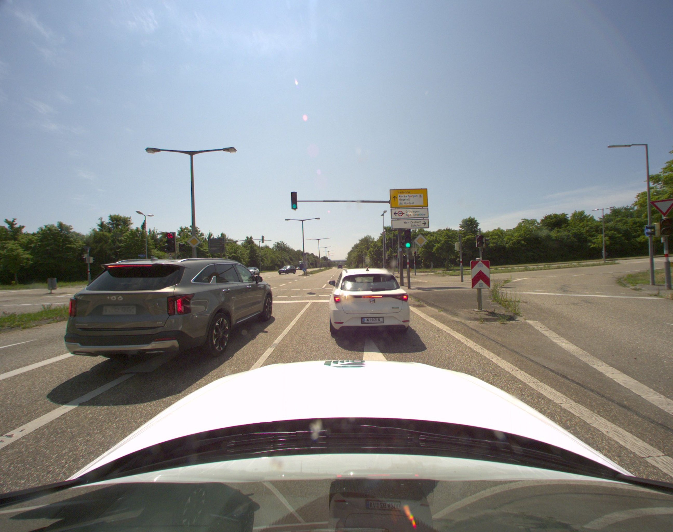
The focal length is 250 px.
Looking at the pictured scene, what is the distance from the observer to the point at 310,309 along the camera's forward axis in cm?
869

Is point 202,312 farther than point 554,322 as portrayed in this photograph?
No

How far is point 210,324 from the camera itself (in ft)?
13.5

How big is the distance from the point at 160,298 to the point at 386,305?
367 cm

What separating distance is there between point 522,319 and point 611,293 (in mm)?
8476

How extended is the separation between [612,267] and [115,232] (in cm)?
7584

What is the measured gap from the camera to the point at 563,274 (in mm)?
22798

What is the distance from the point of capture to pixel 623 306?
7.77 meters

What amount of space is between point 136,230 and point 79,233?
1090 cm

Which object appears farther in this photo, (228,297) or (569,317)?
(569,317)

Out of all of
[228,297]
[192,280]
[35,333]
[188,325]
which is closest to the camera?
[188,325]

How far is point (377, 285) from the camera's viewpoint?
504cm

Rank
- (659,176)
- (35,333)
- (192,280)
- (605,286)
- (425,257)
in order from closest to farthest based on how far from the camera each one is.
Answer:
(192,280) → (35,333) → (605,286) → (659,176) → (425,257)

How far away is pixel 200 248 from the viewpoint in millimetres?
53744

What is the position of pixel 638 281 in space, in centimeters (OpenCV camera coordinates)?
(1618, 94, 1373)

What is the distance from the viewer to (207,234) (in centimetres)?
6937

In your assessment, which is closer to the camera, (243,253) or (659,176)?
(659,176)

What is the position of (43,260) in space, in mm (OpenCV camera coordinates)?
(-46748, -574, 39550)

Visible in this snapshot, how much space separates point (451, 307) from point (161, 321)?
7.26 meters

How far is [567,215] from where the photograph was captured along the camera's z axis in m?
61.0

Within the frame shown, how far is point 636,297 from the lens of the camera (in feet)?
31.2

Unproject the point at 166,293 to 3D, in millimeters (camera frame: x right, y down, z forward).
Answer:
(-2432, 396, 3512)

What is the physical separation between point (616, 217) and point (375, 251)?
6745 centimetres
